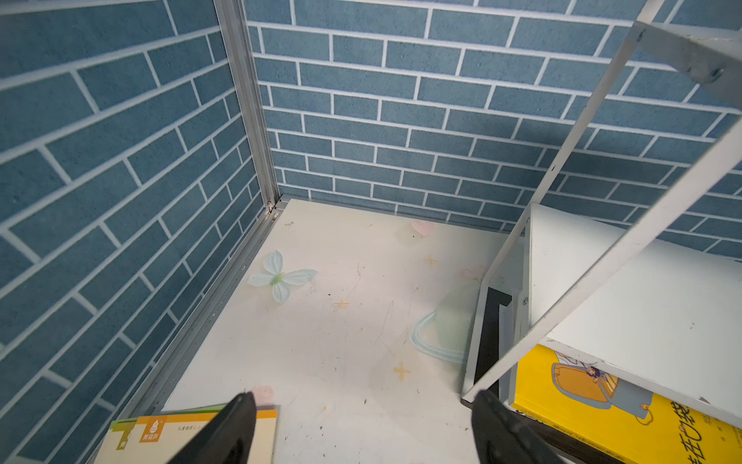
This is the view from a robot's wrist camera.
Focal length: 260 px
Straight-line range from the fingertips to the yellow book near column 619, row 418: three hundred seventeen millimetres.
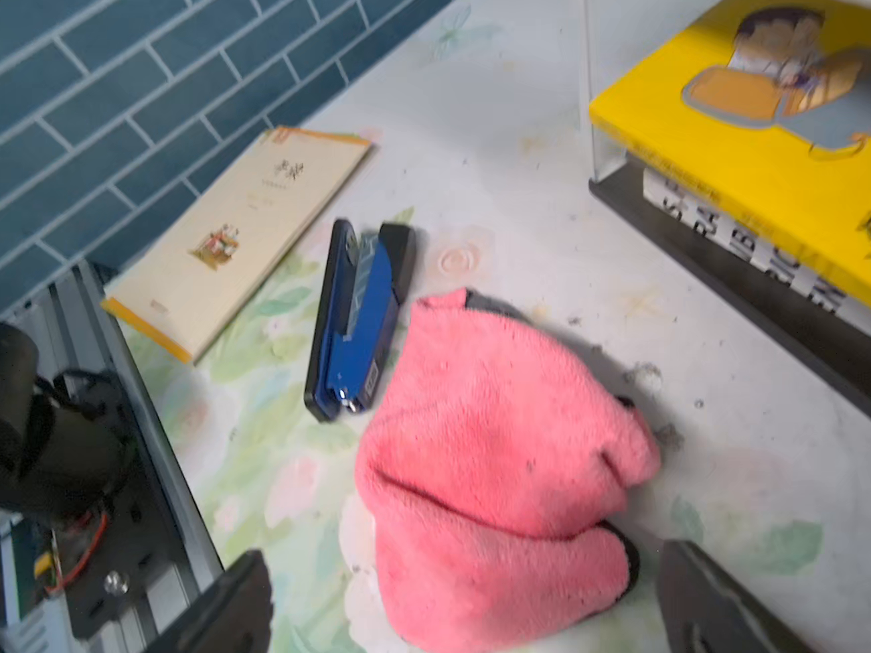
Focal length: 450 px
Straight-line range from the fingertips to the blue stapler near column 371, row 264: two hundred sixty-one millimetres.
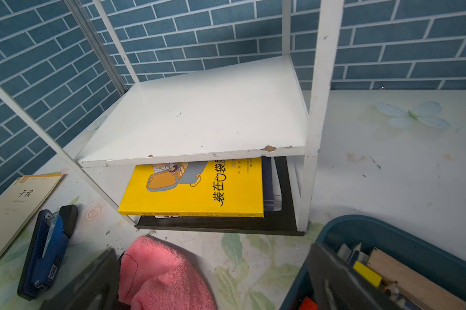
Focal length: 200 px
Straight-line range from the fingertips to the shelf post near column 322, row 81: one hundred twenty-four millimetres.
